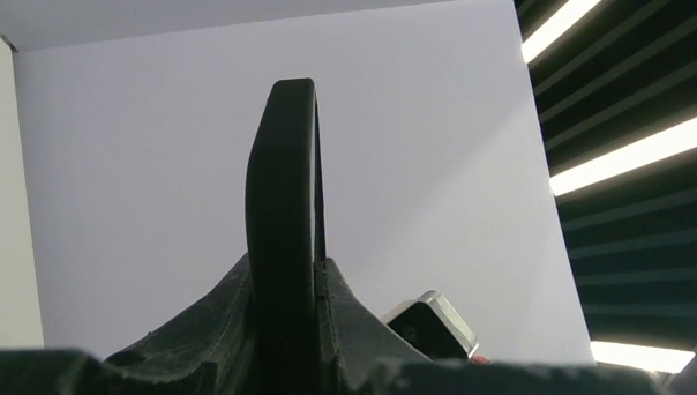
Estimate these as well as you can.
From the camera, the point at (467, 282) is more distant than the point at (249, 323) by 81.4 cm.
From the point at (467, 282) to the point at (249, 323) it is 85.5 cm.
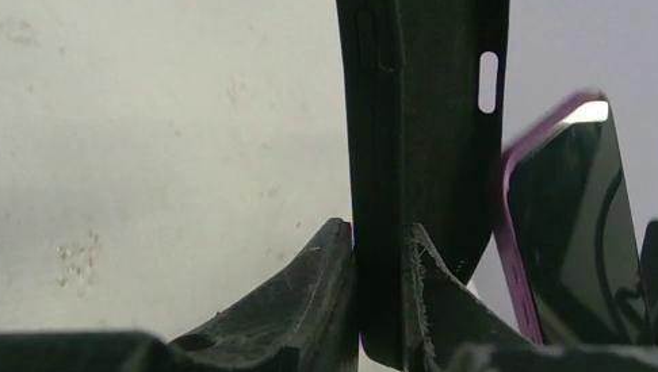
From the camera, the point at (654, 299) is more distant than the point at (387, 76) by 15.1 cm.
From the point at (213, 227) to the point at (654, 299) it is 29.2 cm.
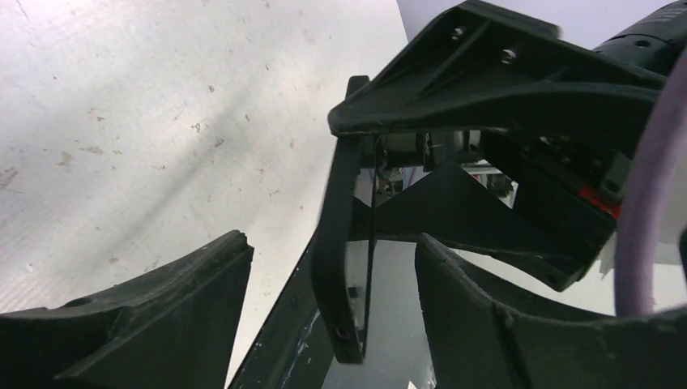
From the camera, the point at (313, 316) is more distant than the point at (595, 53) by 29.0 cm.
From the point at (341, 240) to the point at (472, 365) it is 5.2 cm.
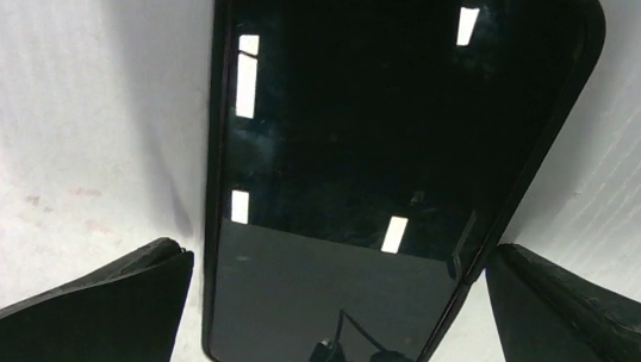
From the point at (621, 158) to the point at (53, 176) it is 15.4 cm.
